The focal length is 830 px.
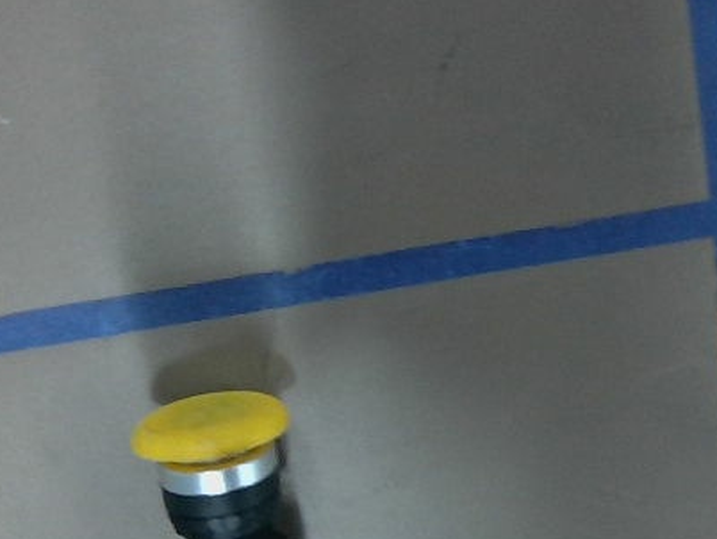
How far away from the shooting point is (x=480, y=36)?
0.698 feet

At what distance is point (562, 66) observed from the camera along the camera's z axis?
21.4 centimetres

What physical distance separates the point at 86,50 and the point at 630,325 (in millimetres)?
157

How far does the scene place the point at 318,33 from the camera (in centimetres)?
21.1

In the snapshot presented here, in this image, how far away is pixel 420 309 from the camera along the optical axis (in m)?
0.221

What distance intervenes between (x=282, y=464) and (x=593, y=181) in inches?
4.46

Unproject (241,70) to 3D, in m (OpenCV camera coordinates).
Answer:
(-0.029, -0.049, 0.212)

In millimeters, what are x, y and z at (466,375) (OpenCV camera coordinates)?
(29, 29, 223)

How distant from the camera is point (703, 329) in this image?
0.736 ft

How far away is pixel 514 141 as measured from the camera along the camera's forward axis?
216mm

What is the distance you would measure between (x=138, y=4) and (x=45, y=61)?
27mm

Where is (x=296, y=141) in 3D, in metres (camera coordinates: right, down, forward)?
(-0.016, -0.032, 0.214)

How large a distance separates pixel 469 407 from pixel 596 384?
3.6 cm

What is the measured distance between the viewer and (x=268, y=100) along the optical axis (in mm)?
213

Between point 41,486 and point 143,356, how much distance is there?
0.046 metres

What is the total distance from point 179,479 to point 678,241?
143 millimetres

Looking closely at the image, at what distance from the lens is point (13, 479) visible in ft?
0.732

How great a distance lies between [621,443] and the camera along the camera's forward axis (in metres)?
0.228
